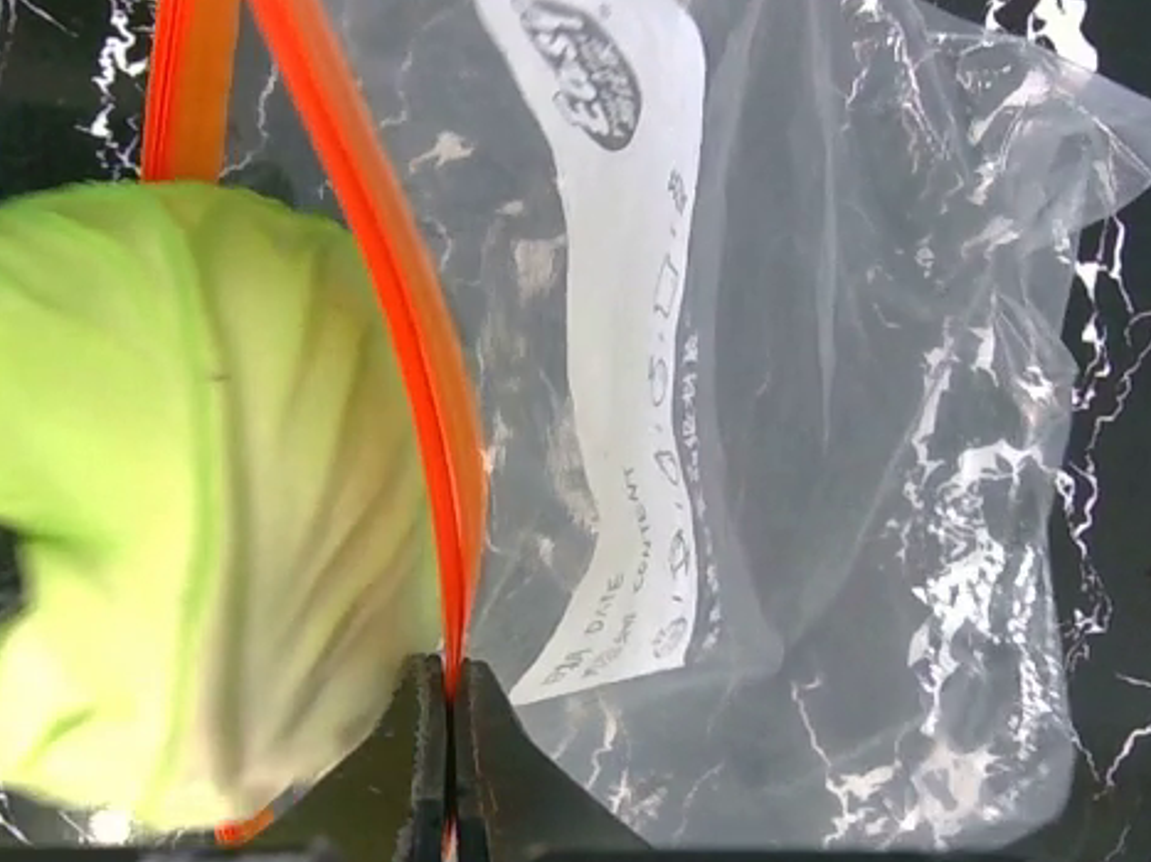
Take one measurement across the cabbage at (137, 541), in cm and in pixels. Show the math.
Real size ≈ 9.3 cm
Edges: (3, 205), (247, 816)
Apparent size = √((247 - 3)² + (816 - 205)²) = 658 px
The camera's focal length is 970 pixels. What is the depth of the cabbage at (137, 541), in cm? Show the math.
Distance from the camera = focal length · real size / apparent size = 970 · 9.3 / 658 = 13.7 cm
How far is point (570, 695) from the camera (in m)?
0.349
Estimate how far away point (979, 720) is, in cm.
34.8
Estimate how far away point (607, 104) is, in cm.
32.1
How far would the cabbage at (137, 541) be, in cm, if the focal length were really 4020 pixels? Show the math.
Distance from the camera = focal length · real size / apparent size = 4020 · 9.3 / 658 = 56.8 cm
